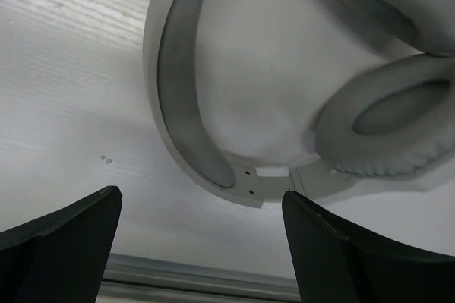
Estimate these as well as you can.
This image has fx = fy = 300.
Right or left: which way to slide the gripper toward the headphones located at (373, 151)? Right.
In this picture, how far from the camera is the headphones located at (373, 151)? 0.181 m.
